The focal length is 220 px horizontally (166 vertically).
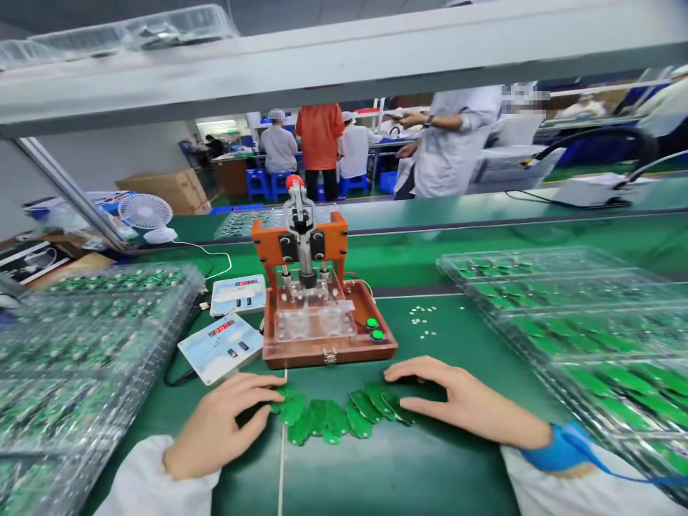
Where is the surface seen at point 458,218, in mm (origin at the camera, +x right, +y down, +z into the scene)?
(668, -323, 1548)

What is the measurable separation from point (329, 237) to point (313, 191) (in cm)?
337.1

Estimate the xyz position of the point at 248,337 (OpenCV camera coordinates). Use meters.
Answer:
(-0.168, 0.186, 0.369)

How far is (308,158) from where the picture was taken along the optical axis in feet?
8.624

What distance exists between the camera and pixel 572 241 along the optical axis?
1260 mm

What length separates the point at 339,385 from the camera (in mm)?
338

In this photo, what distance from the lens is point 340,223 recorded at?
287 mm

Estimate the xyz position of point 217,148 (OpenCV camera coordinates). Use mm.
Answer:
(-3996, -4657, 6461)

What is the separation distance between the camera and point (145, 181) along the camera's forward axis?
147.2 cm

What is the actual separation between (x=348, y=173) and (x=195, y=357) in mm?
3454

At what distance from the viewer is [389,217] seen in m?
2.056

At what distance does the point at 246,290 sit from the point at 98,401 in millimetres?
296

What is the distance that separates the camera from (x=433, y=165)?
1466 millimetres

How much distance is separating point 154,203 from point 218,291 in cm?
54.9

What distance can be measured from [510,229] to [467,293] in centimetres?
113.8

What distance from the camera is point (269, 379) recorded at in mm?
301

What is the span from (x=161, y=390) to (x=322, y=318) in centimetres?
29.6

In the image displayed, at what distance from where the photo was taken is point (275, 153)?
3012 millimetres
